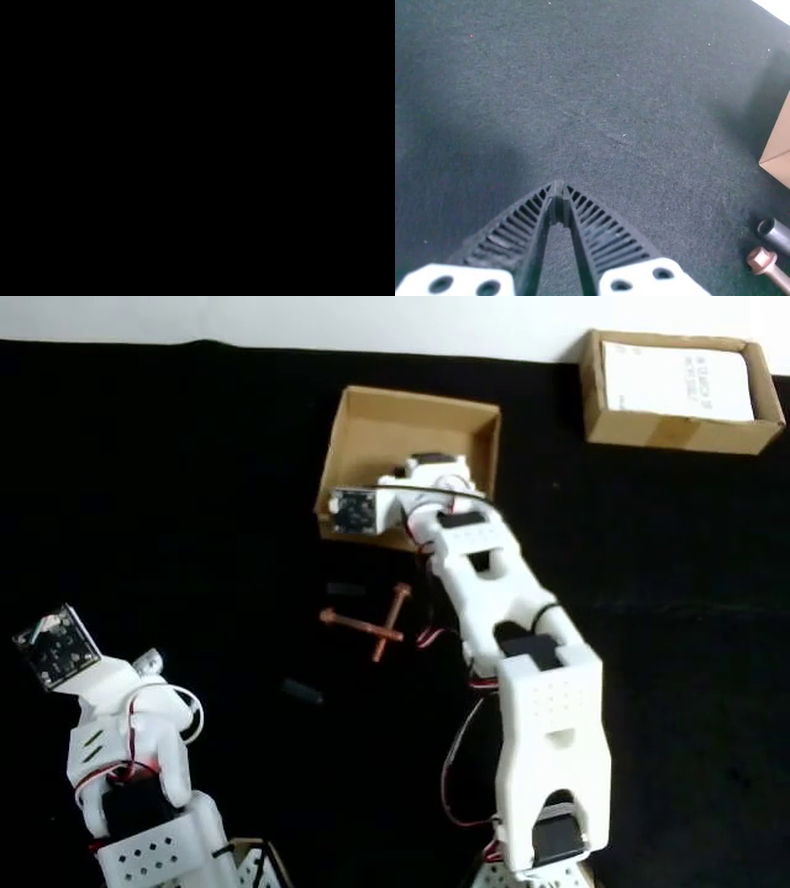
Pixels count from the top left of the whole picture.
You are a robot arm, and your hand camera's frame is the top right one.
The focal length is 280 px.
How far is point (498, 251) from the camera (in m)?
0.09
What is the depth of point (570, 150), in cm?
19.3
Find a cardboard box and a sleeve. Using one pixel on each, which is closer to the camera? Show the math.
Cardboard box: pixel (777, 155), depth ≈ 21.7 cm
Sleeve: pixel (773, 233), depth ≈ 19.0 cm
Comparison: 19.0 < 21.7
Answer: sleeve
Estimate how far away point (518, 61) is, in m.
0.21
